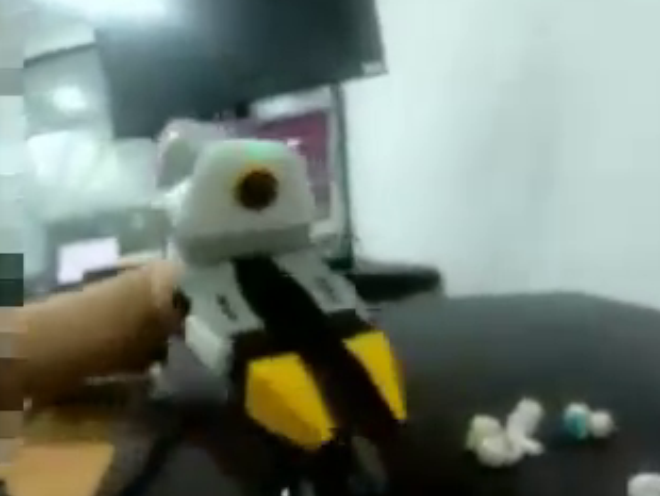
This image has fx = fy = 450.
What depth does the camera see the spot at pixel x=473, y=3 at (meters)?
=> 0.991 m
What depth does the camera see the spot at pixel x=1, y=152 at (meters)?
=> 2.156 m
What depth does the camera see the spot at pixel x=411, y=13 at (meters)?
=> 1.343 m
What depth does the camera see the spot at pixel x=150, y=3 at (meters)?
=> 0.848 m
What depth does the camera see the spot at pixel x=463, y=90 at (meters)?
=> 1.137 m
